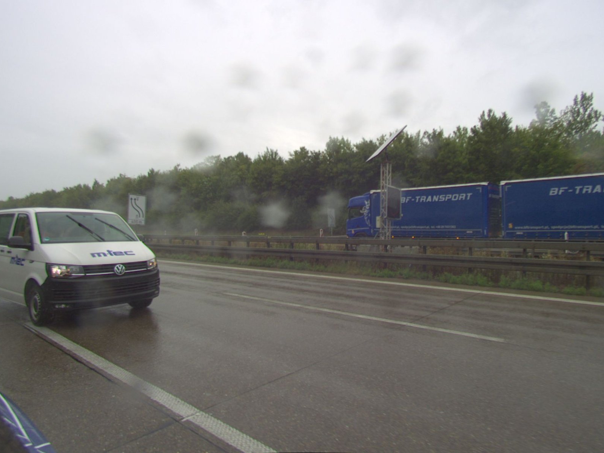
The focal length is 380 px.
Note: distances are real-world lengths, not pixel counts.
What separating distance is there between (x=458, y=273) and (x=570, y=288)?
2.84 metres

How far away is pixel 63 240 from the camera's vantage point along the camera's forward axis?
747 centimetres

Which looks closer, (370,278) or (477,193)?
(370,278)

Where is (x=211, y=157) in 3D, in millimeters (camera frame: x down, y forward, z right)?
(-11976, 67550, -16096)

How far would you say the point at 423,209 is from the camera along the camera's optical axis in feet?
78.0

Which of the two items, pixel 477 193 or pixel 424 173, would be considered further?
pixel 424 173

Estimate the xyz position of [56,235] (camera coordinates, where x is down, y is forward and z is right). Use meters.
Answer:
(0.19, 8.57, -5.50)

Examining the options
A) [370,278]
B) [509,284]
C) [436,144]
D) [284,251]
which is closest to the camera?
[509,284]

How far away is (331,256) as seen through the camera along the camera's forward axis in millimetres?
13069

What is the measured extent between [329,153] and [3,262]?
41705 millimetres

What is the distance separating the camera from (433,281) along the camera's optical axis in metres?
10.2

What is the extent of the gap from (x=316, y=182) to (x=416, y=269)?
128 feet

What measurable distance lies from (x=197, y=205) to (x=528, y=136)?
52.5 m

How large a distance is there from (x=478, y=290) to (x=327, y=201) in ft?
126

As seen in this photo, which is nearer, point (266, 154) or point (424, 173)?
point (424, 173)

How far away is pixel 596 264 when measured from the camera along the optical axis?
8.16 metres

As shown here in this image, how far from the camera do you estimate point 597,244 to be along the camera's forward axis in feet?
27.2

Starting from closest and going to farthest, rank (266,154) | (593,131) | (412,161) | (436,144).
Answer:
(436,144), (412,161), (593,131), (266,154)

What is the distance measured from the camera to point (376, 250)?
13568 mm

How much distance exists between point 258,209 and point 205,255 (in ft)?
112

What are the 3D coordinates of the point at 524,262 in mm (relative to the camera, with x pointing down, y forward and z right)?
(847, 9101, 5444)

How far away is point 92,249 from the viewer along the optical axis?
24.6 ft

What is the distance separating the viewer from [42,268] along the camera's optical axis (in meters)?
6.74
